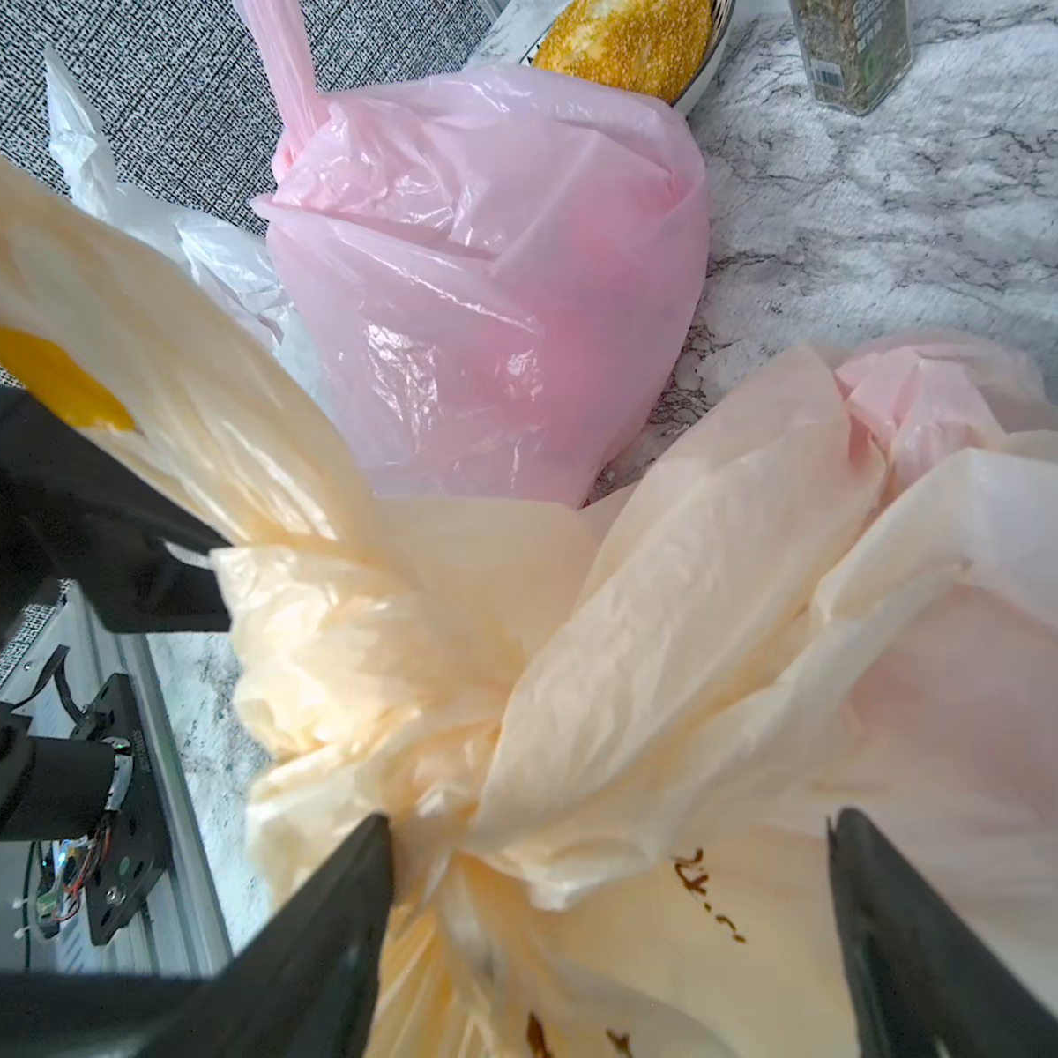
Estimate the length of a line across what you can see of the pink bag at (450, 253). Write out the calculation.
True span: about 23.2 cm
Endpoints: (267, 242), (704, 269)
Apparent span = sqrt((704 - 267)^2 + (269 - 242)^2) = 438 px
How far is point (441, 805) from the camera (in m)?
0.098
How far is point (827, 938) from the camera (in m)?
0.147
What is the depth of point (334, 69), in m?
0.633
